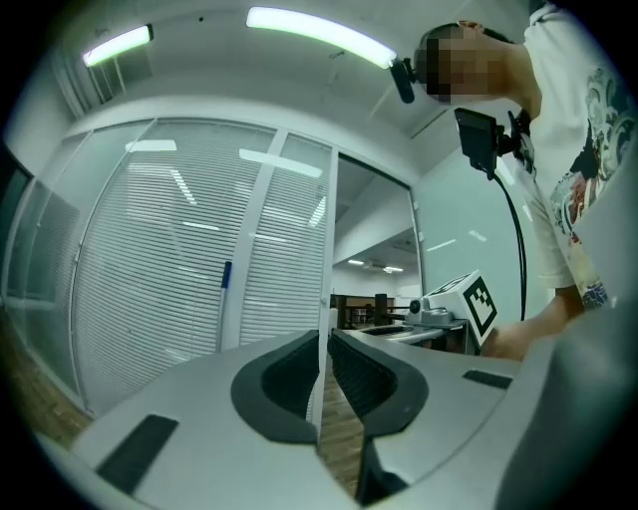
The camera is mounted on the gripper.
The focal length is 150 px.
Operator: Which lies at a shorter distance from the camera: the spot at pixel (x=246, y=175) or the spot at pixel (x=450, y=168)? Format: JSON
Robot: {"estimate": "spot at pixel (x=246, y=175)"}
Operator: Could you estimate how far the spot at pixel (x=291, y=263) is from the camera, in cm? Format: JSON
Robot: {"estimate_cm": 80.9}
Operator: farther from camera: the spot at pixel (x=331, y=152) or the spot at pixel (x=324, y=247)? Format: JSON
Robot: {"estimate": "spot at pixel (x=331, y=152)"}
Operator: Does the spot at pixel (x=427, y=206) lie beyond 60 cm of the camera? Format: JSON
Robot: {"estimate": true}
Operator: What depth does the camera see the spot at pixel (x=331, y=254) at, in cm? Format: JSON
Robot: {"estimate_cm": 89.4}
